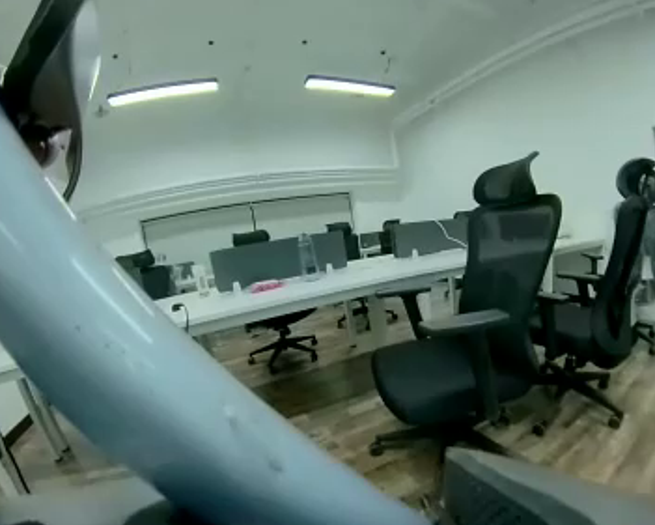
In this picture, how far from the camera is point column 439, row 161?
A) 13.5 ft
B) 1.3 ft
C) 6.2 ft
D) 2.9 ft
A

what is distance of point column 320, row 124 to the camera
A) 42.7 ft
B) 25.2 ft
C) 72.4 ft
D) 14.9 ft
D

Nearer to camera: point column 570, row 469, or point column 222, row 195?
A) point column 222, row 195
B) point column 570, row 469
B

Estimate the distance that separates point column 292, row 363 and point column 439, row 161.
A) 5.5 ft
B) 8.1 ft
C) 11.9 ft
C

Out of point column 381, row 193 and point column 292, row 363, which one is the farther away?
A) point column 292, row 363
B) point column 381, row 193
B

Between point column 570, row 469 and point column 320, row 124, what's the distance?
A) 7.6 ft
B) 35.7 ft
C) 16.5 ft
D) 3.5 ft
C

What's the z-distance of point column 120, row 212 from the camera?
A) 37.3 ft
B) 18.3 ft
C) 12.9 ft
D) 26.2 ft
C

